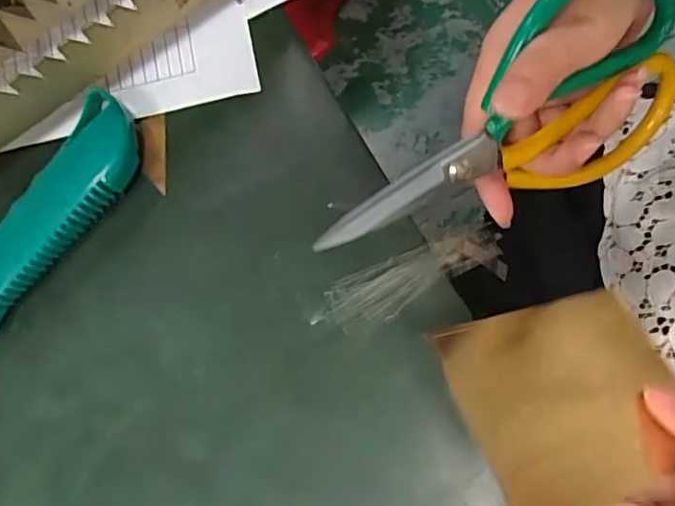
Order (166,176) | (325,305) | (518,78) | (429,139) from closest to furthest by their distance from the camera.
(518,78)
(325,305)
(166,176)
(429,139)

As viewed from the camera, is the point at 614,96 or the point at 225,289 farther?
the point at 225,289

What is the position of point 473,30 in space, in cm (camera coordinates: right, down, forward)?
(27.2, -43.8, 110.2)

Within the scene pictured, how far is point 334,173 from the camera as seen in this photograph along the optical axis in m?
0.301

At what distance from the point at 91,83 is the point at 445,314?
21.7 centimetres

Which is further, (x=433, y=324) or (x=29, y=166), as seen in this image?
(x=29, y=166)

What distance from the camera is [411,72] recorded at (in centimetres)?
110.7

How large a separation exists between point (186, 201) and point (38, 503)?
161mm

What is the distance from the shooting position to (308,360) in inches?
11.02

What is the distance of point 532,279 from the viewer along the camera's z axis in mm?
384

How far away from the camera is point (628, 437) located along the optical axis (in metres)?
0.294

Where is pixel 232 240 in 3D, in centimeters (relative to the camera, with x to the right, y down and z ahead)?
(-5.3, -0.6, 30.3)

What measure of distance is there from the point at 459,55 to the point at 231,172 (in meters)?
0.905

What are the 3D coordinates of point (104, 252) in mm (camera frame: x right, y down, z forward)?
(-117, 0, 308)

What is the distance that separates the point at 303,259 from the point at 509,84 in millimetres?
133

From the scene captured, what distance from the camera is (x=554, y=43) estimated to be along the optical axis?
22.3 cm

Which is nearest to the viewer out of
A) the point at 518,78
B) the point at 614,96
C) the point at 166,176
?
the point at 518,78

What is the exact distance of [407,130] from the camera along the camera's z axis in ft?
3.611

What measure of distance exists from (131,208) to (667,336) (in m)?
0.316

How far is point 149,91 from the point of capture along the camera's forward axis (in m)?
0.329

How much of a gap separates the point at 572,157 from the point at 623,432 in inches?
6.30

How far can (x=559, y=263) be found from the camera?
38.4 cm

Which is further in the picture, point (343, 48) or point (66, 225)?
point (343, 48)
